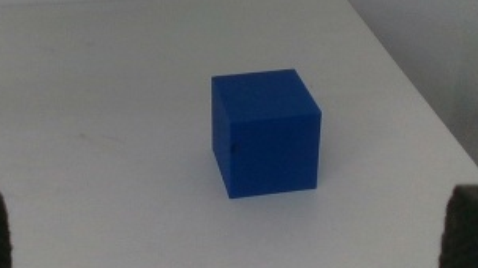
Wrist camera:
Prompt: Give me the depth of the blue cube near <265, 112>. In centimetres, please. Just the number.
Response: 38.4

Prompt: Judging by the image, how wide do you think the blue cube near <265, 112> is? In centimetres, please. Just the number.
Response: 6.1

